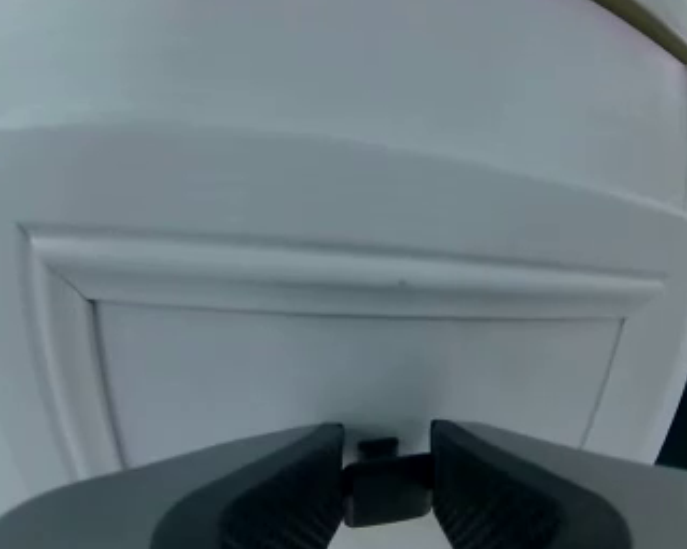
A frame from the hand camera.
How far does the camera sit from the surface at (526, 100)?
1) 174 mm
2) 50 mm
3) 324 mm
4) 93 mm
4)

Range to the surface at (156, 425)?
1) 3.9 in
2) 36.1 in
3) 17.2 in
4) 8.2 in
1)

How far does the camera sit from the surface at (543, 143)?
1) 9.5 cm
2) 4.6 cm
1)

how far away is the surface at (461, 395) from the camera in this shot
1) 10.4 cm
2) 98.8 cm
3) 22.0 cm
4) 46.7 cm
1)

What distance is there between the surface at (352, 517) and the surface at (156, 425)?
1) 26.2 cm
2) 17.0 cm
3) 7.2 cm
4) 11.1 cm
3)

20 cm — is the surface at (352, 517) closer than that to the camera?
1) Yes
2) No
1)

